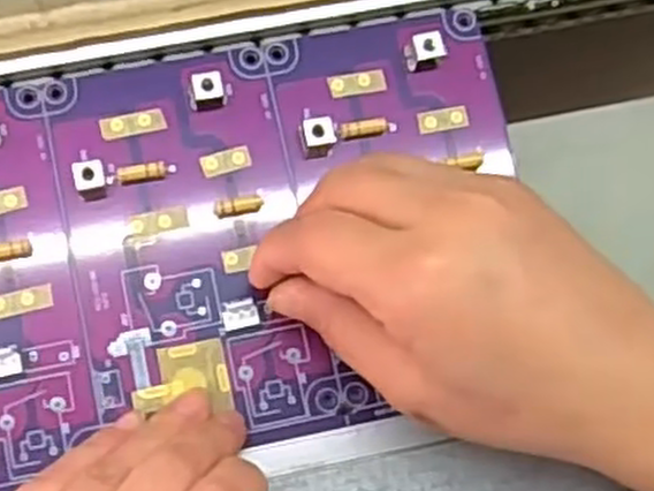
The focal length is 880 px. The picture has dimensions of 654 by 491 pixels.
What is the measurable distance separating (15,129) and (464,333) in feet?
0.59

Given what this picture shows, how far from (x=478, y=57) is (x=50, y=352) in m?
0.20

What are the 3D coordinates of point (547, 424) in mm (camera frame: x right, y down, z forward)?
(62, 51, 255)

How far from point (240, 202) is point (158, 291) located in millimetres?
44

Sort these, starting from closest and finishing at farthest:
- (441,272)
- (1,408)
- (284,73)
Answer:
1. (441,272)
2. (1,408)
3. (284,73)

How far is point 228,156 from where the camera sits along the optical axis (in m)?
0.33

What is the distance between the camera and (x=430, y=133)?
338 mm

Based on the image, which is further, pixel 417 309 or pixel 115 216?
pixel 115 216

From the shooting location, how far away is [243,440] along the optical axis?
293 millimetres

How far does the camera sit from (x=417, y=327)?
0.817ft

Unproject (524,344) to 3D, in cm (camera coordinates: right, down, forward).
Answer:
(5.3, 2.7, 24.4)

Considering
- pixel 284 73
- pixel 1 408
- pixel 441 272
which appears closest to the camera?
pixel 441 272

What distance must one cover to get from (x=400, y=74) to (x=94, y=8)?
116 millimetres

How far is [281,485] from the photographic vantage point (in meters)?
0.29

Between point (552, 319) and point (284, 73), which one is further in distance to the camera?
point (284, 73)

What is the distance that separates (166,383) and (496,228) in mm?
128

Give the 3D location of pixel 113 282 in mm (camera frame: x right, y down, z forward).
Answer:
(-76, 13, 309)

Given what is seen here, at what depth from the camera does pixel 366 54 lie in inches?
13.41

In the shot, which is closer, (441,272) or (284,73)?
(441,272)

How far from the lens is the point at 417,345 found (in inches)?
9.92

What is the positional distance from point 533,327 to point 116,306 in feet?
0.47

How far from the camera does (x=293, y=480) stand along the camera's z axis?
11.56 inches

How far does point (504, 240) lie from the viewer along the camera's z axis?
249 mm
